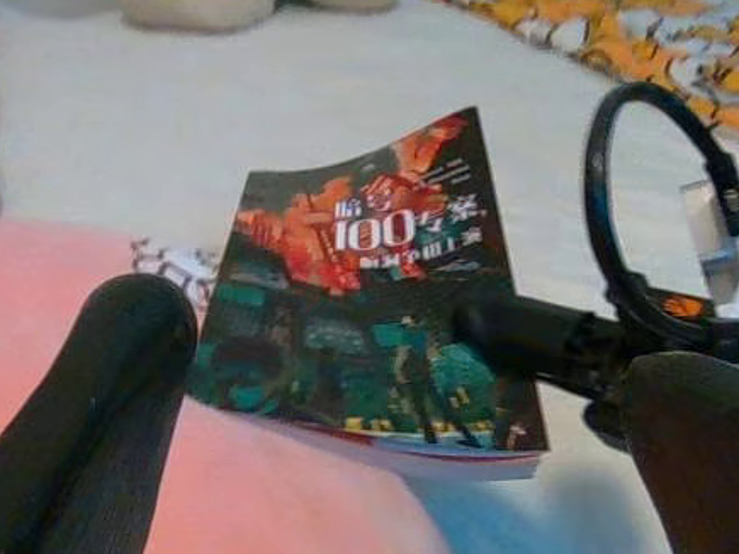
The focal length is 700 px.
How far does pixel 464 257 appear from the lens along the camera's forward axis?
323mm

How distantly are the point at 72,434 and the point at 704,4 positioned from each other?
148.9cm

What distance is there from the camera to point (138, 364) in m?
0.078

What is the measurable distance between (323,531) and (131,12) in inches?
39.75

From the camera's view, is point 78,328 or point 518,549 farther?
point 518,549

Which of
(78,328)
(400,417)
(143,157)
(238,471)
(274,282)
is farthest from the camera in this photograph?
(143,157)

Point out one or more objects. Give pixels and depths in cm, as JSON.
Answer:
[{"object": "book", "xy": [376, 311], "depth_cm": 30.7}]

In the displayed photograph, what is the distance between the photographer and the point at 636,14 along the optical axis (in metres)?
1.219

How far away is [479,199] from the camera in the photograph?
344 mm

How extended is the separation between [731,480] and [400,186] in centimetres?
30.6

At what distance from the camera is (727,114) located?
2.759 ft

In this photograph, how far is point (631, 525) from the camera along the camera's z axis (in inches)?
13.85

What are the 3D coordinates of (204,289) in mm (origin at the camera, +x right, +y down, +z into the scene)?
(-72, 6, 296)

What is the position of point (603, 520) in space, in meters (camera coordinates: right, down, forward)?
(0.119, 0.125, 0.353)

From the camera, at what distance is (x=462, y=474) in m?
0.253

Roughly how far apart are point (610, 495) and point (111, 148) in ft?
1.837

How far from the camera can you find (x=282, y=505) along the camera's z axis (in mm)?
200

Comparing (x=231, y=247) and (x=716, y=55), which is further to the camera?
(x=716, y=55)
